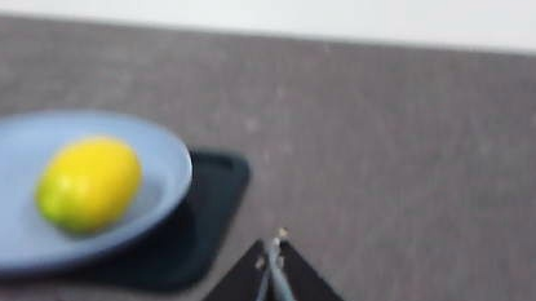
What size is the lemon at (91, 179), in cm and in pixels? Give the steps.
Real span ≈ 6.8 cm
Edges: (61, 227), (117, 140)
Apparent span = √((117 - 61)² + (227 - 140)²) = 103 px
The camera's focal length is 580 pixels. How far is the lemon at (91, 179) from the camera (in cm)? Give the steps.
Depth = focal length · real span / apparent span = 580 · 6.8 / 103 = 38.3 cm
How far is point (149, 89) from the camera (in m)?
0.616
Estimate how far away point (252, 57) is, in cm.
71.7
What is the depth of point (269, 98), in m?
0.606
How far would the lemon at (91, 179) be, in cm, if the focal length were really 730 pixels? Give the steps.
Depth = focal length · real span / apparent span = 730 · 6.8 / 103 = 48.2 cm
